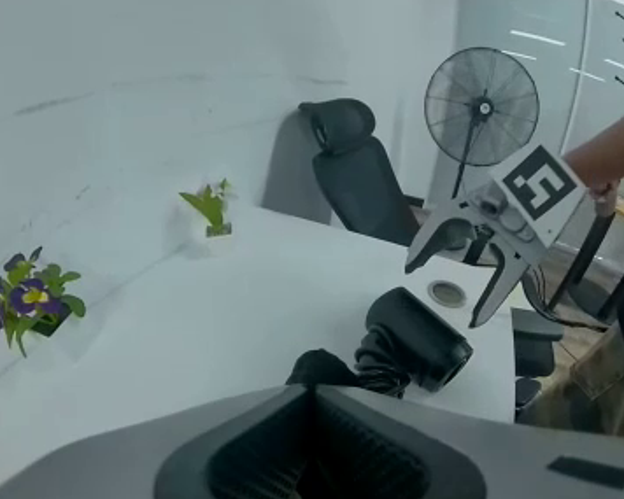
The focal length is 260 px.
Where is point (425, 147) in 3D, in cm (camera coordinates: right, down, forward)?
(104.2, -94.4, 226.3)

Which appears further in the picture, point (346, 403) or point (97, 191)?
point (97, 191)

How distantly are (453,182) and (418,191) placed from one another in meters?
0.350

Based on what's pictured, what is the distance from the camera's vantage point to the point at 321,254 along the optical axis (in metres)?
0.504

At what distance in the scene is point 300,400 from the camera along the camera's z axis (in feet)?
0.322

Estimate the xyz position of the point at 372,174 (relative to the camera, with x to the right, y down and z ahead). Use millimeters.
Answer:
(194, -244, 827)

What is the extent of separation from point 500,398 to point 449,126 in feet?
6.125

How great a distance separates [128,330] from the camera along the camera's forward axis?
0.333m

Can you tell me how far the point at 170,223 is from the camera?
0.471 meters

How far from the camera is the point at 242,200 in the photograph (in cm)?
63.9

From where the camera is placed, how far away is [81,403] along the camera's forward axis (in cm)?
23.0

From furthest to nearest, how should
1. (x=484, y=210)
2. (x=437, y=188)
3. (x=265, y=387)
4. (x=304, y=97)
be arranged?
1. (x=437, y=188)
2. (x=304, y=97)
3. (x=265, y=387)
4. (x=484, y=210)

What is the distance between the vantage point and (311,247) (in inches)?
20.74

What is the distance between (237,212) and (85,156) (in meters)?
0.364

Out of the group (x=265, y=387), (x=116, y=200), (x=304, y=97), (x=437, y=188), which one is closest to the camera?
(x=265, y=387)

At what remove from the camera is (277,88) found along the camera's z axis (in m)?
0.622

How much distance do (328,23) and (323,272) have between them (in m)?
0.818

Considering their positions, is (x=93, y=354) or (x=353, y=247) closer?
(x=93, y=354)

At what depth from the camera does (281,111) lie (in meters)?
0.663

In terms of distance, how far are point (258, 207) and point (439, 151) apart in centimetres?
223.8

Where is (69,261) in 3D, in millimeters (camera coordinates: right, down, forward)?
(-364, 16, 313)

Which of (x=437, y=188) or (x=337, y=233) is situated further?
(x=437, y=188)

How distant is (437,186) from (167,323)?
2.641 metres
